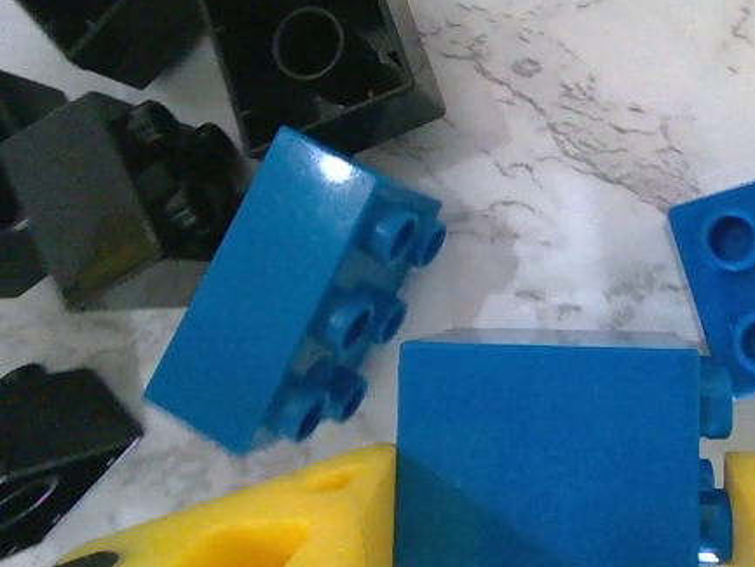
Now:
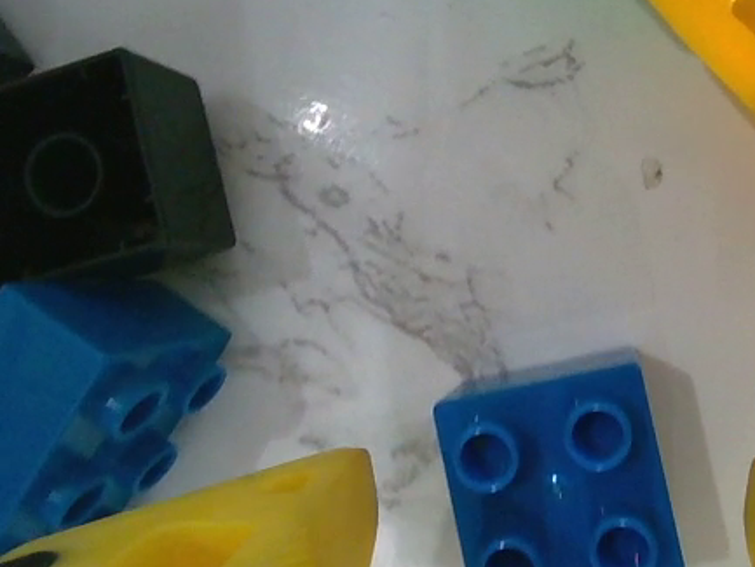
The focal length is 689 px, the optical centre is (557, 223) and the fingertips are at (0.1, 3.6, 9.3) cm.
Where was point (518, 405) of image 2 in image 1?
[749, 200]
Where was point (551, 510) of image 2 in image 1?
out of view
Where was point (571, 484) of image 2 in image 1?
out of view
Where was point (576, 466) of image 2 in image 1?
out of view
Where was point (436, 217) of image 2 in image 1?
[625, 74]
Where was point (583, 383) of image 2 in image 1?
out of view
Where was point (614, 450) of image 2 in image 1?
out of view
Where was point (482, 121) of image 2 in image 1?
out of view
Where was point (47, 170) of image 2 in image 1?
[293, 40]
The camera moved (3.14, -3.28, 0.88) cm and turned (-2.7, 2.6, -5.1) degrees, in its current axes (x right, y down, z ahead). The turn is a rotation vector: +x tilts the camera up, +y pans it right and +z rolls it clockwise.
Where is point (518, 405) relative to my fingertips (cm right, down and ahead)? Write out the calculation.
Same point in image 1: (749, 200)
Lens distortion: small
Corrected for the turn = (749, 200) rotated by (2.7, -2.6, 5.1) degrees = (719, 184)
Disparity in y = 184 - 405 = -221 px
Pixels from centre = 184 - 223 = -39 px
Depth = (focal length × move down - pixels from centre × move ahead) / disparity = (689 × (-3.28) - (-39) × 0.88) / (-221) = (-2259.92 - (-34.32)) / (-221) = -2225.6 / (-221) = 10.1 cm
Right of the camera = (x - centre x) × depth / focal length = (518 - 557) × 10.1 / 689 = -0.6 cm
Down from the camera = (y - centre y) × depth / focal length = (405 - 223) × 10.1 / 689 = 2.7 cm
From the fingertips = (right, down, depth) - fingertips = (-0.6, 2.7, 10.1) - (0.1, 3.6, 9.3) = (-0.7, -0.9, 0.8) cm
Would closing now pinch that exact spot? maybe
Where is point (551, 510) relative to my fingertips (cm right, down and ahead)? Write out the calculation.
Same point in image 1: out of view, so can't triangulate
Depth ≈ 9.7 cm
Right of the camera = (x - centre x) × depth / focal length = (551 - 557) × 9.7 / 689 = -0.1 cm
Down from the camera = (y - centre y) × depth / focal length = (510 - 223) × 9.7 / 689 = 4.0 cm
From the fingertips = (right, down, depth) - fingertips = (-0.1, 4.0, 9.7) - (0.1, 3.6, 9.3) = (-0.2, 0.4, 0.4) cm
Would closing now pinch that exact spot? yes
